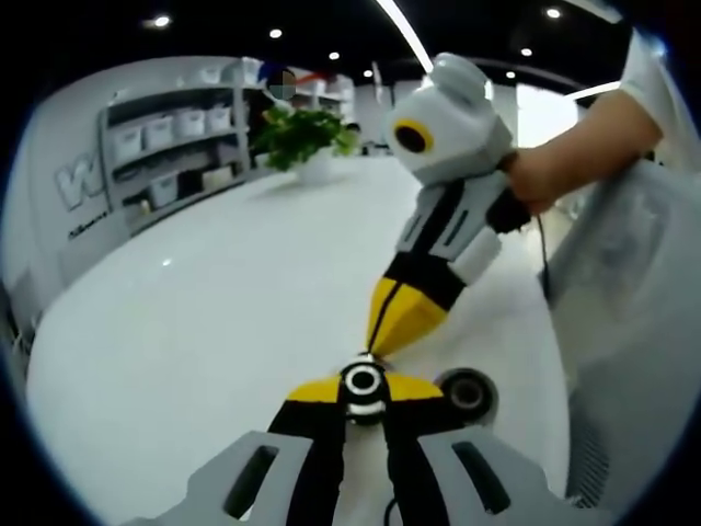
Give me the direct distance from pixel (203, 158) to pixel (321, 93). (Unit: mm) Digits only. 2036
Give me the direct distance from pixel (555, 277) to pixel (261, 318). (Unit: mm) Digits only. 320
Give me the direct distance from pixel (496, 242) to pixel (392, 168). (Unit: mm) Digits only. 1008
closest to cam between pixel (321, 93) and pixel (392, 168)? pixel (392, 168)
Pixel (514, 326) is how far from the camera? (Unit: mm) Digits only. 165
